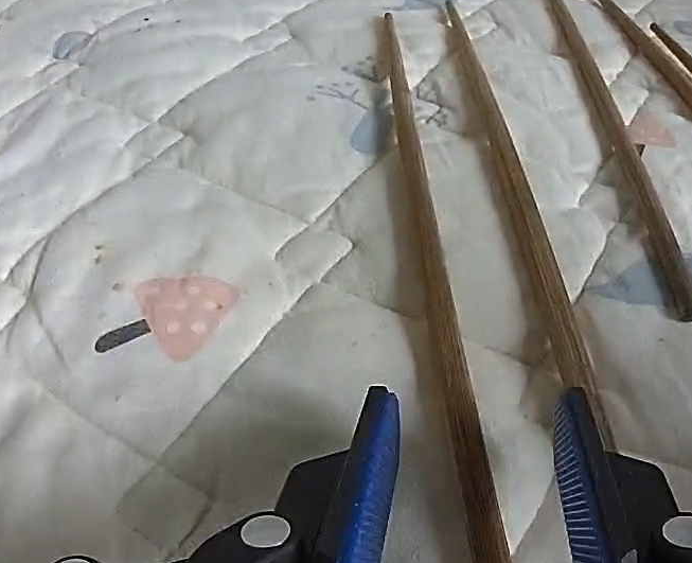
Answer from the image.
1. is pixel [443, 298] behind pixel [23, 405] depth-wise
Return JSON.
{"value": true}
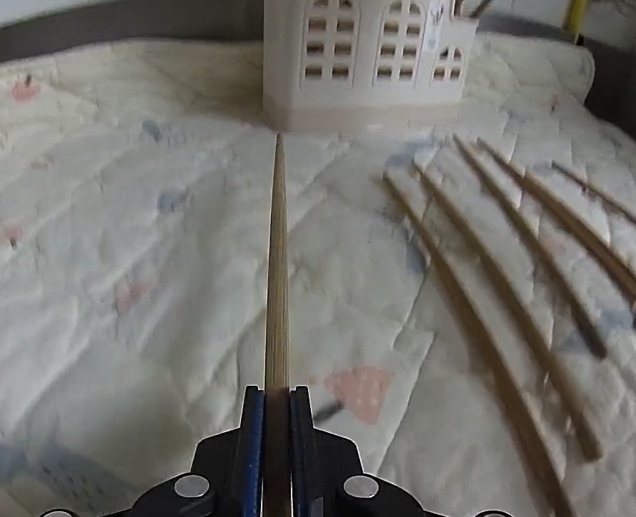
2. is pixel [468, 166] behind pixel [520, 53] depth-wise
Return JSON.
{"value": false}
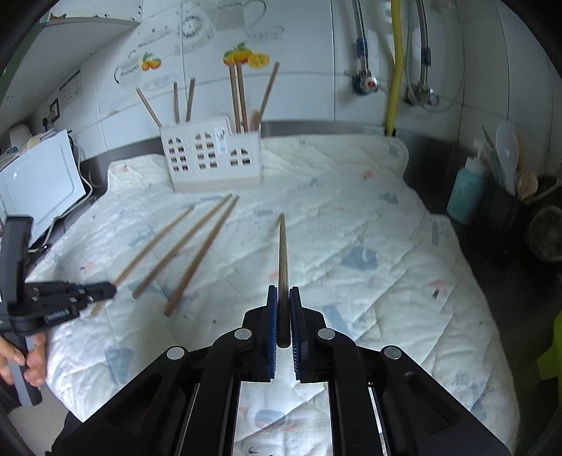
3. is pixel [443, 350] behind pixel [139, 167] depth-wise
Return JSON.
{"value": false}
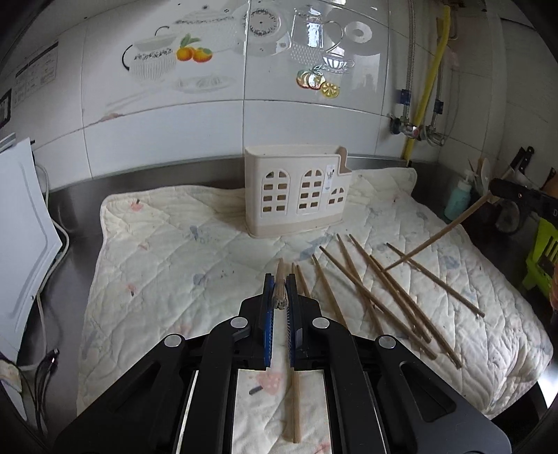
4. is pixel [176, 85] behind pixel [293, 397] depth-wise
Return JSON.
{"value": true}
